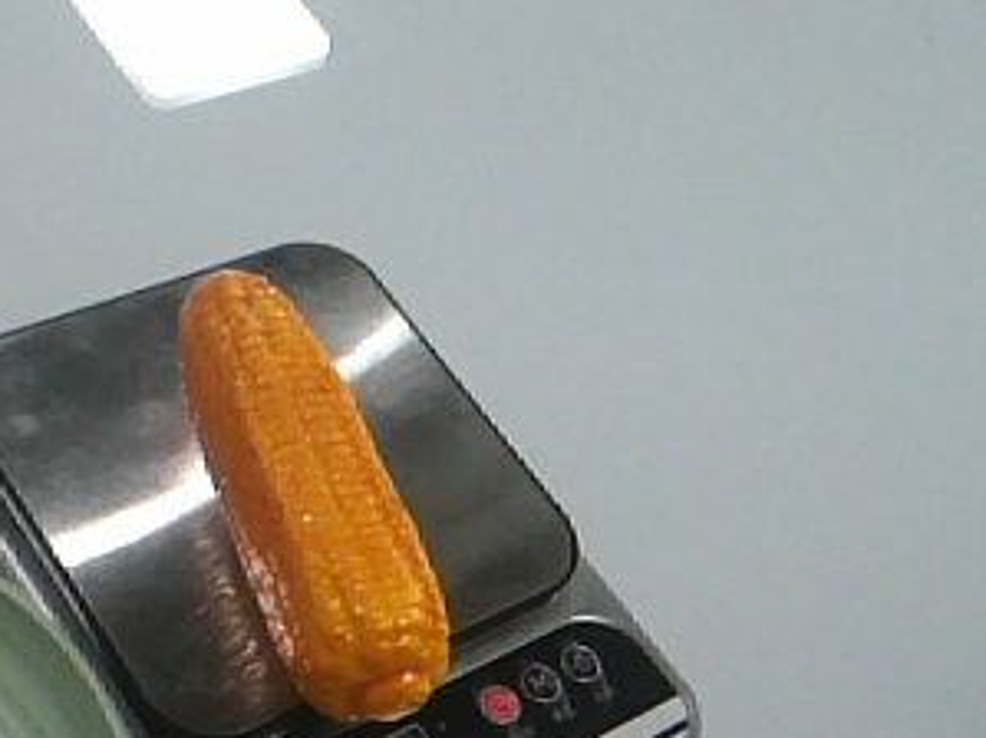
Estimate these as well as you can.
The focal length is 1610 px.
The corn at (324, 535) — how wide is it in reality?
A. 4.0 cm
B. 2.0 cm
A
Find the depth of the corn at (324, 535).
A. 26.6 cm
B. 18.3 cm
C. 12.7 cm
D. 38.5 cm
D
